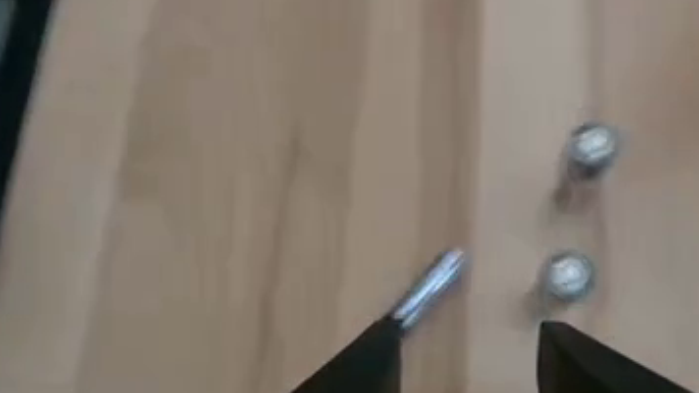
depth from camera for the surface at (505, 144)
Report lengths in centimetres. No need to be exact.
I'd estimate 24 centimetres.
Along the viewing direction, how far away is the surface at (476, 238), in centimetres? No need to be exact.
The surface at (476, 238) sits about 23 centimetres away.
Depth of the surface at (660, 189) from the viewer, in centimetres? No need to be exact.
Roughly 22 centimetres from the viewpoint.
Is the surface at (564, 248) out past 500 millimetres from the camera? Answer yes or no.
No
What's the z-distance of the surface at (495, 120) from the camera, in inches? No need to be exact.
Depth: 9 inches.
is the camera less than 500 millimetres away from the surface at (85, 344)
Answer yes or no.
Yes
